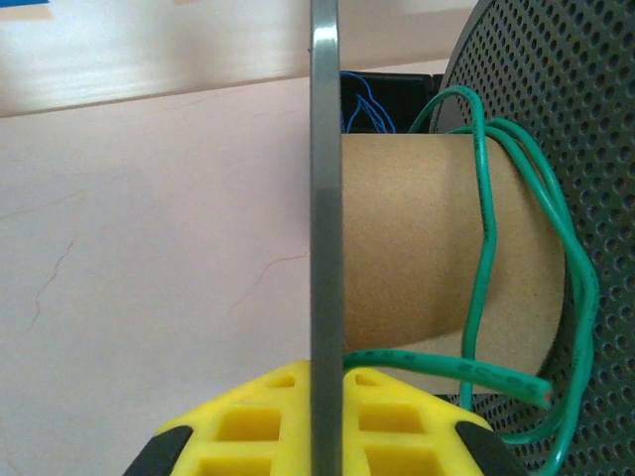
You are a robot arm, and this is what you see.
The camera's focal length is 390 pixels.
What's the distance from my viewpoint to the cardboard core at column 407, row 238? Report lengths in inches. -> 4.1 in
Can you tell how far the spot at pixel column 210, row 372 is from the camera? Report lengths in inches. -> 13.2 in
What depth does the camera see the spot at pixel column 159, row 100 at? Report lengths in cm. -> 53.0 cm
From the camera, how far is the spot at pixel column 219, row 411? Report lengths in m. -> 0.069 m
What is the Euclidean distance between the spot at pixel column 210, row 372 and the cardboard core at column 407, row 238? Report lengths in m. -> 0.283 m
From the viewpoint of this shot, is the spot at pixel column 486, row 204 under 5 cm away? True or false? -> false
